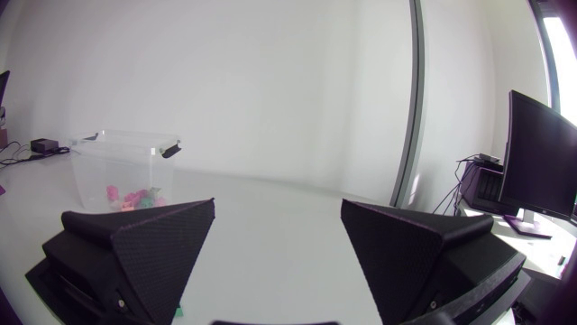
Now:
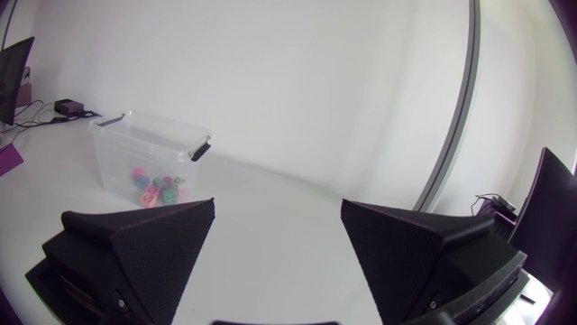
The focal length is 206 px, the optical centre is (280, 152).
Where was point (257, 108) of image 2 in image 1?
[222, 118]
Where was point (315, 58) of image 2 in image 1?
[269, 61]
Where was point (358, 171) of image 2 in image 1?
[331, 162]
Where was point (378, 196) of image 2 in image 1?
[356, 183]
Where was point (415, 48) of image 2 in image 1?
[362, 36]
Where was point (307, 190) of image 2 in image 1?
[284, 187]
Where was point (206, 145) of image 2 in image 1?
[177, 148]
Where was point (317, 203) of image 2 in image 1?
[296, 196]
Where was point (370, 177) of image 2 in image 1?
[344, 166]
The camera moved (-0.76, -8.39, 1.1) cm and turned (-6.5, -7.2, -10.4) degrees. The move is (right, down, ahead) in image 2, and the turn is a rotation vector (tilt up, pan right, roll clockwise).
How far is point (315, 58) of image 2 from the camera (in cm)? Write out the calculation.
Same point in image 1: (269, 61)
Lens distortion: too large to triangulate
Depth ≈ 68.4 cm
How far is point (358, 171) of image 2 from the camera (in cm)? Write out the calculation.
Same point in image 1: (331, 162)
Lens distortion: small
Without the rotation = (331, 162) rotated by (6.5, 7.2, 10.4) degrees = (359, 150)
Parallax in y = 150 - 171 = -21 px
Pixels from centre = 150 - 152 = -2 px
Depth = (focal length * move down - pixels from centre * move ahead) / parallax = (206 * (-8.39) - (-2) * 1.1) / (-21) = (-1728.34 - (-2.2)) / (-21) = -1726.14 / (-21) = 82.2 cm
